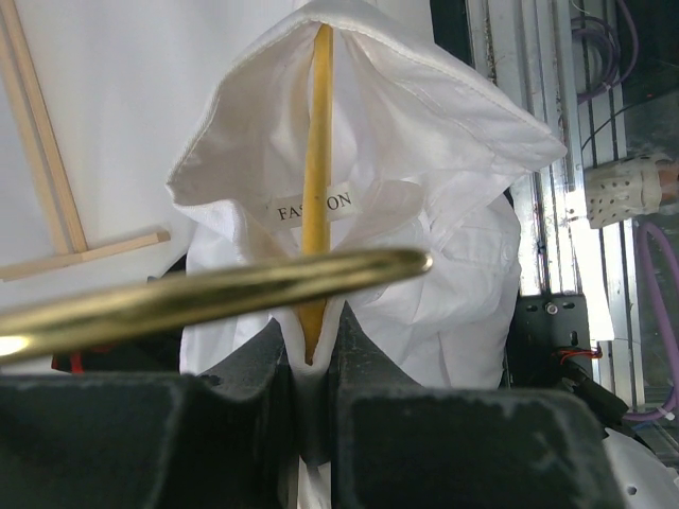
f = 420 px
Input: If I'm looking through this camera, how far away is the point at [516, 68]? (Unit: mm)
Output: 407
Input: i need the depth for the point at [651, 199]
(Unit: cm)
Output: 76.5
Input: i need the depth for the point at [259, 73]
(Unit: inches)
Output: 5.2
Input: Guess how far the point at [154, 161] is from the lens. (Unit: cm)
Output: 51.9
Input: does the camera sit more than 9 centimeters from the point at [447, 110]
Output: yes
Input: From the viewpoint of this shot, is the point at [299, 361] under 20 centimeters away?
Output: yes
